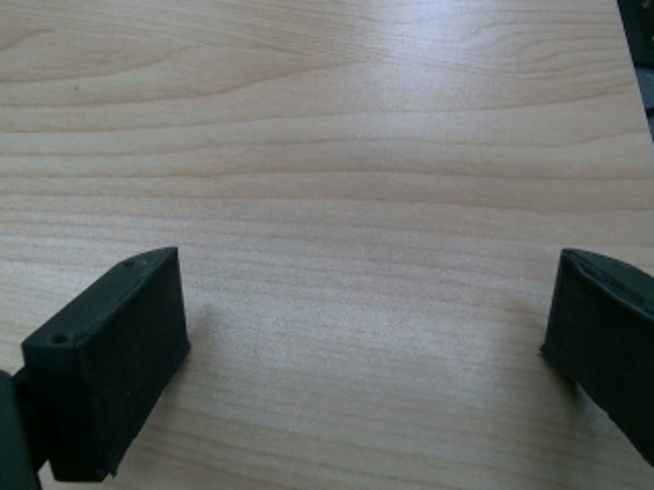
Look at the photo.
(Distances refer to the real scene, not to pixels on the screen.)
pixel (105,297) ↔ pixel (567,96) distance: 141 millimeters
distance between pixel (601,105) and pixel (13,248): 173 millimeters
point-to-point distance pixel (219,237)–pixel (225,309): 20 millimeters
depth to pixel (219,237): 115 millimeters
larger camera distance pixel (601,105) or pixel (411,346): pixel (601,105)
nearer the camera, pixel (13,248) or pixel (567,96): pixel (13,248)
estimated depth of pixel (225,309): 106 millimeters
range to pixel (105,297): 69 millimeters
